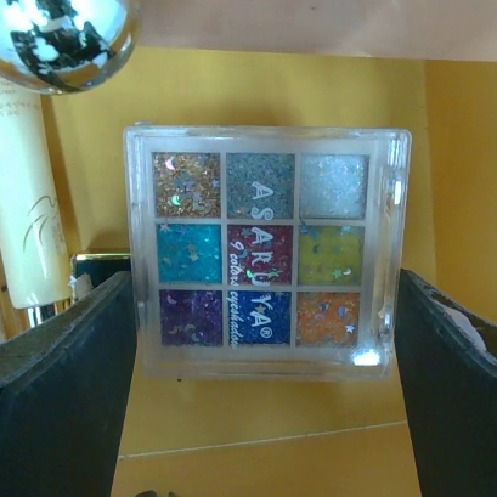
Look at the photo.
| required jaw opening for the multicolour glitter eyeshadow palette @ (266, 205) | 6.8 centimeters |
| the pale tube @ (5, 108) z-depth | 15.5 centimeters |
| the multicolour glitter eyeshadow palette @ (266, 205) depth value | 12.9 centimeters |
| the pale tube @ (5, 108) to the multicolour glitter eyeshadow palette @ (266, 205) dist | 8.7 centimeters |
